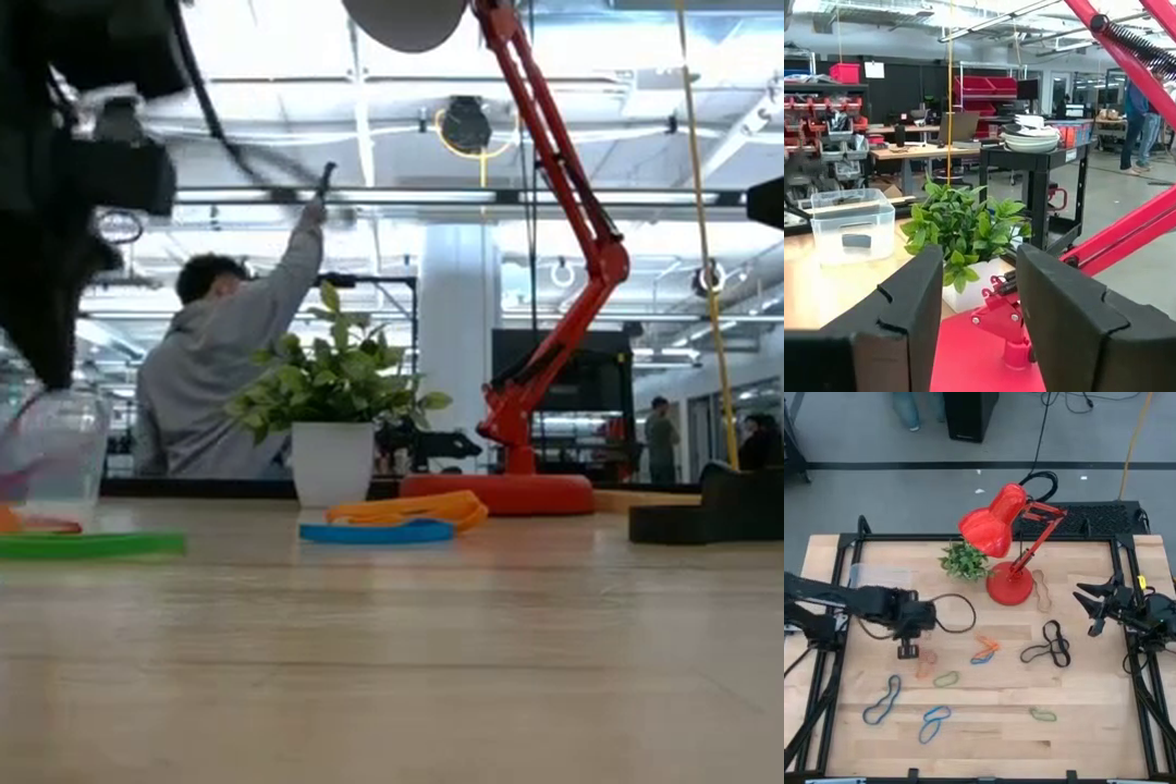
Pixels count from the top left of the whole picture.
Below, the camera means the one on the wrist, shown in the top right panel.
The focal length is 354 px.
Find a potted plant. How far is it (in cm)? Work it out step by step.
Location: (958, 235)
Edge pixels: (913, 205), (1001, 265)
Apparent size = √((1001 - 913)² + (265 - 205)²) = 107 px
Physical size ≈ 12.8 cm
Depth = focal length · physical size / apparent size = 354 · 12.8 / 107 = 42.3 cm
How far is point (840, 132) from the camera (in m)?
2.152
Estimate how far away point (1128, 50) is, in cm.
21.5
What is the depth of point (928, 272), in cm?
8.4
